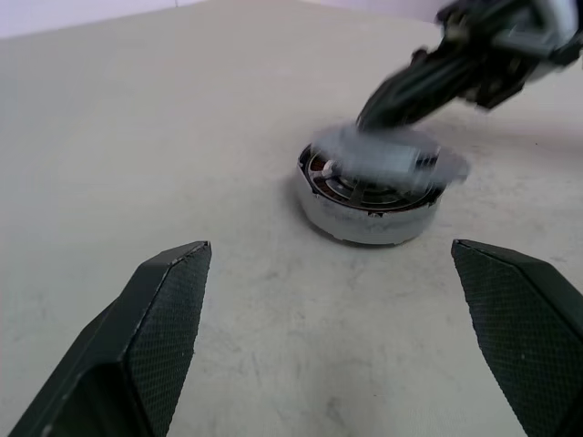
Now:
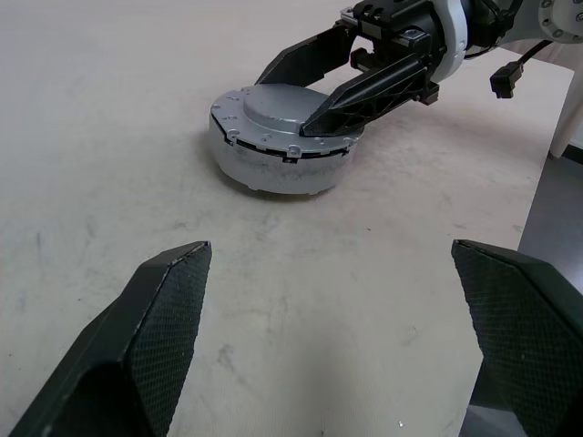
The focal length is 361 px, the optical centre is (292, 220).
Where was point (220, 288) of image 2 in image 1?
[319, 337]
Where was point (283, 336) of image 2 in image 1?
[387, 387]
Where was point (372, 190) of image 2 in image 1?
[455, 225]
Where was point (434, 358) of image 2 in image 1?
hidden
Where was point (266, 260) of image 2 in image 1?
[359, 307]
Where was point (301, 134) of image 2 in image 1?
moved
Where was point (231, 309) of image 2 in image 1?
[333, 360]
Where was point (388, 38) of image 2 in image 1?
moved
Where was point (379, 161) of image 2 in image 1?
[459, 192]
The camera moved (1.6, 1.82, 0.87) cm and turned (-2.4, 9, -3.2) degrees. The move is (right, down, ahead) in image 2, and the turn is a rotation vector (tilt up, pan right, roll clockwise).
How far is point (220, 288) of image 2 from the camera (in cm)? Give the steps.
In image 1: (319, 337)
Lens distortion: small
Without the rotation = (319, 337) rotated by (2.4, -9, 3.2) degrees = (256, 320)
Shift in x = 256 - 220 = 36 px
Pixels from centre = 256 - 292 = -36 px
Depth = (focal length * move right - pixels from centre * move ahead) / shift = (361 * 1.6 - (-36) * 0.87) / 36 = (577.6 - (-31.32)) / 36 = 608.92 / 36 = 16.9 cm
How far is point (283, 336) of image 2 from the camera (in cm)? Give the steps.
In image 1: (387, 387)
Lens distortion: small
Without the rotation = (387, 387) rotated by (2.4, -9, 3.2) degrees = (319, 368)
Shift in x = 319 - 283 = 36 px
Pixels from centre = 319 - 292 = 27 px
Depth = (focal length * move right - pixels from centre * move ahead) / shift = (361 * 1.6 - 27 * 0.87) / 36 = (577.6 - 23.49) / 36 = 554.11 / 36 = 15.4 cm
